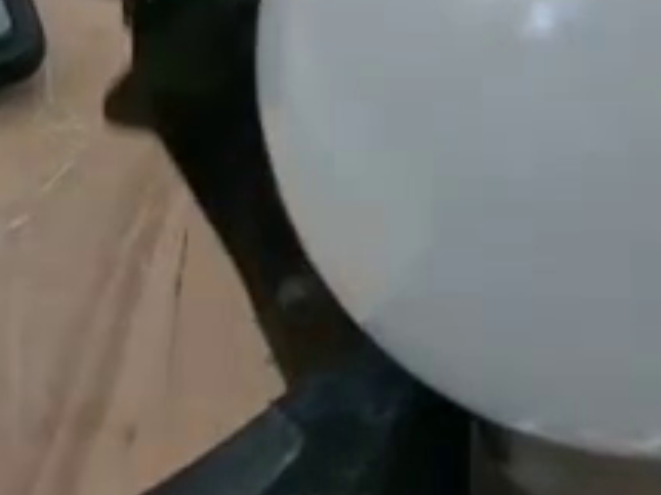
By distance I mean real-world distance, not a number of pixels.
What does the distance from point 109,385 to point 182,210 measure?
5.0cm

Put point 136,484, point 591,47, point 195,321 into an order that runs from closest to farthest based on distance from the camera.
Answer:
point 591,47 < point 136,484 < point 195,321

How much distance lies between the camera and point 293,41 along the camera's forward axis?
0.067 m

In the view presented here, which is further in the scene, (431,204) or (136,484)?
(136,484)

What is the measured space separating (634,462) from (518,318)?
20 millimetres

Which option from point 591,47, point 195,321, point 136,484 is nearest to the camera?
point 591,47

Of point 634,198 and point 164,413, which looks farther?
point 164,413

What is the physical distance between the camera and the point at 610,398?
61mm

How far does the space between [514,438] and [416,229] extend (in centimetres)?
2.5

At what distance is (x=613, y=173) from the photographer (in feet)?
0.180

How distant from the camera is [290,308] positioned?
0.162 meters

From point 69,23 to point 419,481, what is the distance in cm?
23.6

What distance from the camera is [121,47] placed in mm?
286

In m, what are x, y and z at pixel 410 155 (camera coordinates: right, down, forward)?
(0.005, -0.006, 0.061)

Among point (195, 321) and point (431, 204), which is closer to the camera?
point (431, 204)

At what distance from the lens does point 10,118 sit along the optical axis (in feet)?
0.861

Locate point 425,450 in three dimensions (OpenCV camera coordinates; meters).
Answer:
(0.008, 0.017, 0.085)

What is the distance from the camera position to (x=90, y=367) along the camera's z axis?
21.4 cm

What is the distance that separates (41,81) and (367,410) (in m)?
0.219

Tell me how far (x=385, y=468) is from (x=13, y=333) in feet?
0.521

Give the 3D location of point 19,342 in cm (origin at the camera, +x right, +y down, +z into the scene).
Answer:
(-6.0, 1.8, 21.7)

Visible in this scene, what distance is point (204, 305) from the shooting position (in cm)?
22.6

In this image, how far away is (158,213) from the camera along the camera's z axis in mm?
244
